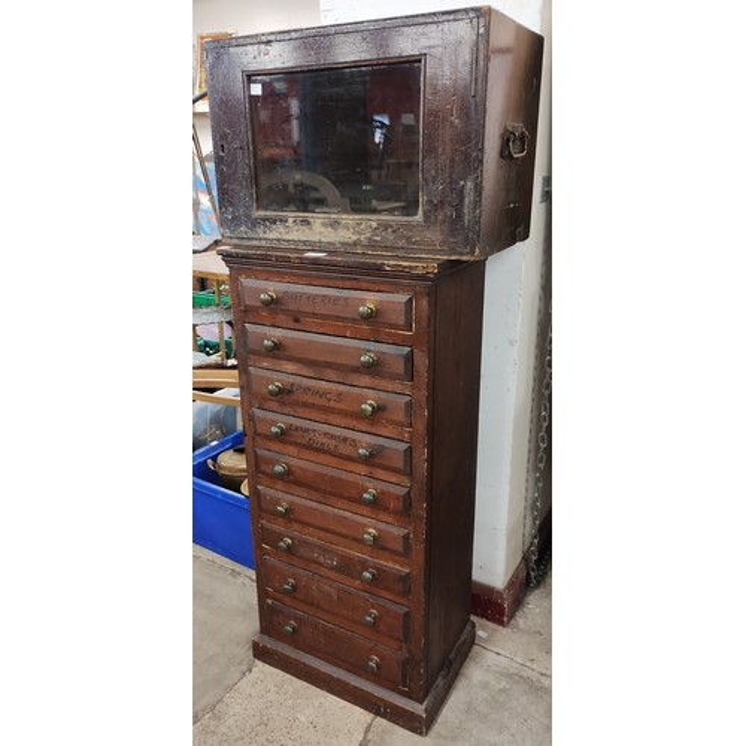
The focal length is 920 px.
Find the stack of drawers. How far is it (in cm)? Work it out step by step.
Position in the image: (360, 475)
Opposite edges: (360, 260), (378, 712)
Apparent size = √((378 - 360)² + (712 - 260)²) = 452 px
Real size ≈ 92.1 cm
Distance = focal length × real size / apparent size = 920 × 92.1 / 452 = 187.5 cm
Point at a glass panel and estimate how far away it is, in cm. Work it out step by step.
Position in the image: (337, 139)
Opposite edges: (254, 143), (418, 136)
Apparent size = √((418 - 254)² + (143 - 136)²) = 164 px
Real size ≈ 31.1 cm
Distance = focal length × real size / apparent size = 920 × 31.1 / 164 = 174.5 cm
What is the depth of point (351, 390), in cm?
179.3
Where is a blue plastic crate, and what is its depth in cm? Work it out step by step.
Position in the image: (220, 508)
Opposite edges: (208, 446), (234, 561)
Apparent size = √((234 - 208)² + (561 - 446)²) = 118 px
Real size ≈ 32.0 cm
Distance = focal length × real size / apparent size = 920 × 32.0 / 118 = 249.5 cm
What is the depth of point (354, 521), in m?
1.890
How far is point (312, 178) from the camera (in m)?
1.787
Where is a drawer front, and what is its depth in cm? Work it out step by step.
Position in the image: (326, 303)
Opposite edges: (240, 294), (411, 314)
Apparent size = √((411 - 240)² + (314 - 294)²) = 172 px
Real size ≈ 32.8 cm
Distance = focal length × real size / apparent size = 920 × 32.8 / 172 = 175.4 cm
